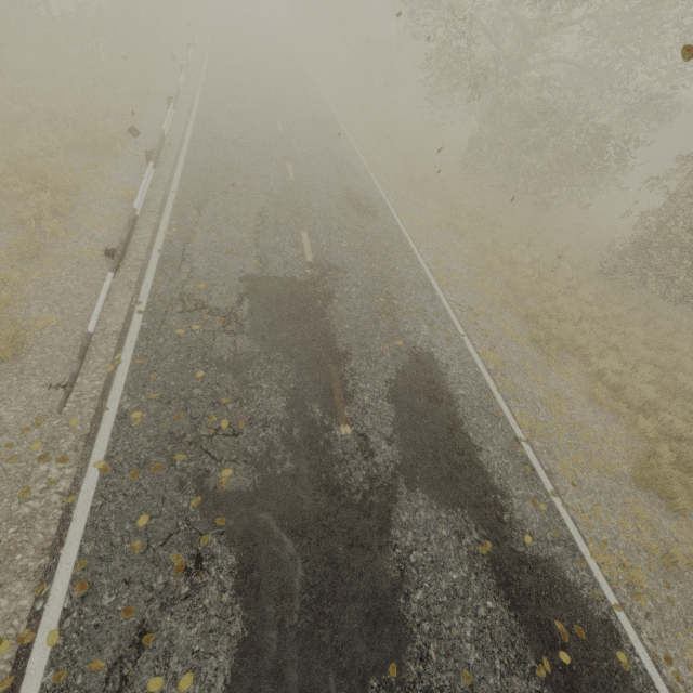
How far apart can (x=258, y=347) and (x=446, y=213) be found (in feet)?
35.4

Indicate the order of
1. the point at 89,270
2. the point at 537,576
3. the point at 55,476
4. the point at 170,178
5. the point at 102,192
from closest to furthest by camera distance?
the point at 55,476
the point at 537,576
the point at 89,270
the point at 102,192
the point at 170,178

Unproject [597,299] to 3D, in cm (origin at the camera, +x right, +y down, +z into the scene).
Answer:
(832, -156, 1150)

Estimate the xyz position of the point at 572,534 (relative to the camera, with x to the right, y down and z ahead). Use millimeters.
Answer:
(3739, 3111, 5738)

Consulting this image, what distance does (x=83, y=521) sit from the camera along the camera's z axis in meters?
4.32

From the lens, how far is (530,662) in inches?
171

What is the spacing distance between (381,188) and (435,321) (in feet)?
25.7

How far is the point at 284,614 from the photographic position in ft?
13.4

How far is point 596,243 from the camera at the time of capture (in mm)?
15406

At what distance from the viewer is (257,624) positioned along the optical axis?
397 centimetres

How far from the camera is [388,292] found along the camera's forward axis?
9.03 meters

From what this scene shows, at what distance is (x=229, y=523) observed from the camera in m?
4.60

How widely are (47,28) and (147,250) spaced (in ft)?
57.5

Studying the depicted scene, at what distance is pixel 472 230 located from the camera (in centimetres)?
1315

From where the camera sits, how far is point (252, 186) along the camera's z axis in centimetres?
1124

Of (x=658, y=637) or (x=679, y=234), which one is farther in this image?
(x=679, y=234)

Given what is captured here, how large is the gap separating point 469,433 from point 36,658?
644 cm

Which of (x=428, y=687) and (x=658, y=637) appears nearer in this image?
(x=428, y=687)

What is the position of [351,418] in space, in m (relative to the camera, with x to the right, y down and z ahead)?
(0.09, 1.27, 6.11)

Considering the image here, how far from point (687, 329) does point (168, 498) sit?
16.5 meters

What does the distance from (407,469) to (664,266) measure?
468 inches

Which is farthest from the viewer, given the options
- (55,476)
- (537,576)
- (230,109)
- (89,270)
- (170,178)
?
(230,109)

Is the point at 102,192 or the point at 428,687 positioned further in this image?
the point at 102,192
